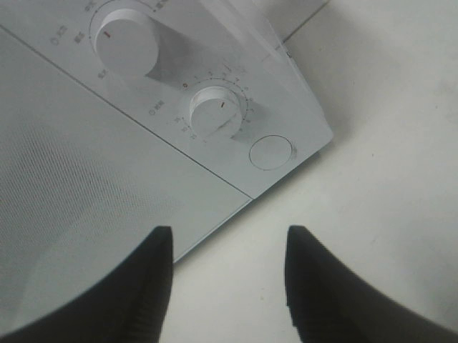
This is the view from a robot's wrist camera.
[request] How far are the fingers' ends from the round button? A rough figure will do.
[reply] 18 cm
